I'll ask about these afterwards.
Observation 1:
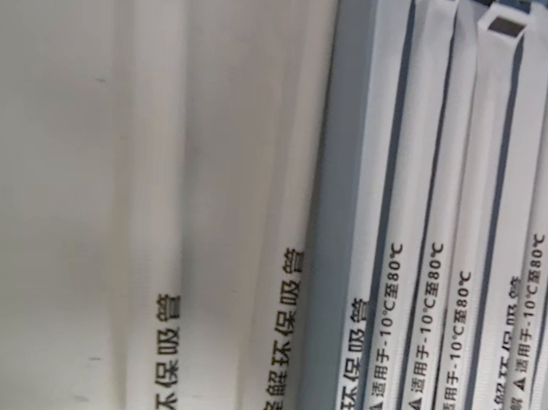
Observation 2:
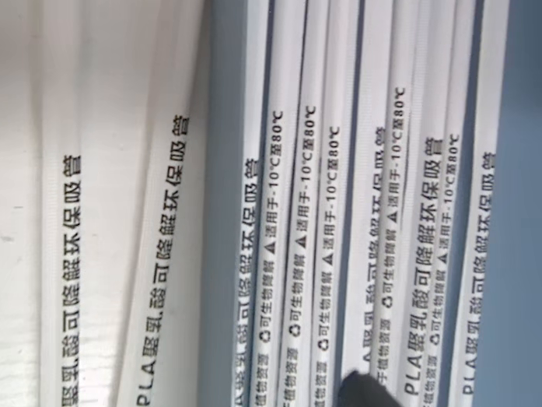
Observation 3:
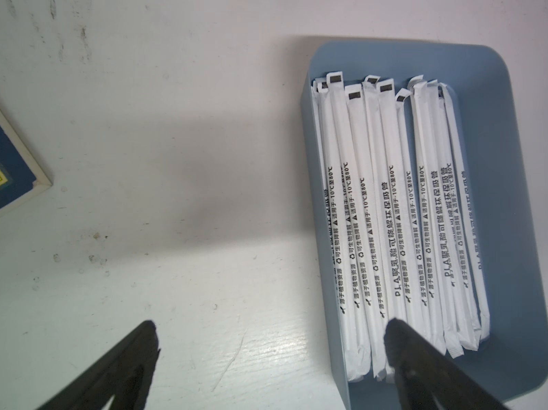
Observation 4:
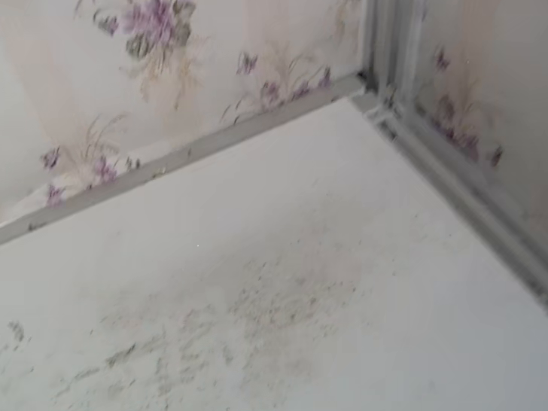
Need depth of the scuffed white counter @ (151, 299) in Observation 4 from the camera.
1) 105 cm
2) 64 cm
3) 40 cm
3)
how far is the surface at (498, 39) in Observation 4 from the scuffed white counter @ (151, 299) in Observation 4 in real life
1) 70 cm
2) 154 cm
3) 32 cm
3)
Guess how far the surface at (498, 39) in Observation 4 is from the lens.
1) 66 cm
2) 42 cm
2)
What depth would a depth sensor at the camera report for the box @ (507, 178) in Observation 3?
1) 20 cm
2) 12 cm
1)
